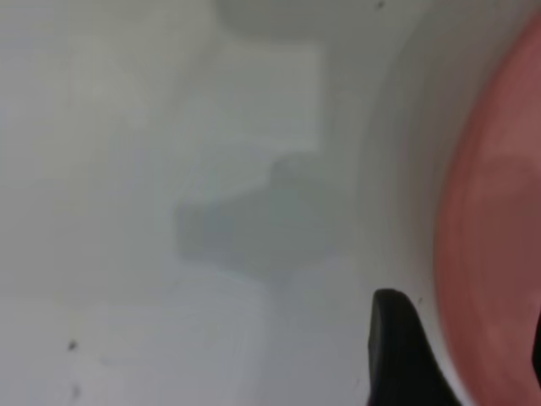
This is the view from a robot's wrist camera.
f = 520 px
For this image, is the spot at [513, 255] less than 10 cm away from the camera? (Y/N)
N
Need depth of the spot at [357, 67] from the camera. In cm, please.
That's 17.4 cm.
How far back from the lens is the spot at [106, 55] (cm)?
Approximately 18.1 cm.
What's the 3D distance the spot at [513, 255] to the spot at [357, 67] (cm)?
The distance is about 8.4 cm.
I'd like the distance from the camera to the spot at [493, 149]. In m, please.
The spot at [493, 149] sits about 0.171 m away.
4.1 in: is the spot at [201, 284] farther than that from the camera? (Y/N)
Y
